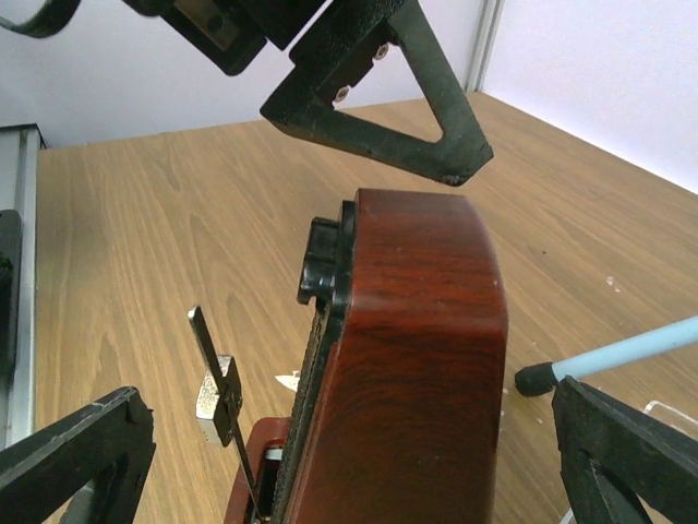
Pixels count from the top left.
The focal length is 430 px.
What depth would a depth sensor at the camera report for the spot at (537, 23)? (in inches)
=> 26.8
Give me the depth of the small metronome @ (420, 360). (in inches)
=> 2.6
Work out how far the spot at (91, 55) is from the camera's viewpoint. (in inches)
=> 20.1
Please give distance of the small metronome @ (420, 360) from the spot at (402, 94). (in inches)
=> 30.1
which one is more distant the spot at (127, 186) or the thin pendulum rod @ (218, 382)
=> spot at (127, 186)
Would you say the spot at (336, 266) is behind the spot at (402, 94), depth-wise, from the camera's view?
=> No
Determine the distance from the thin pendulum rod @ (218, 382) to the spot at (537, 23). (in inches)
=> 31.2
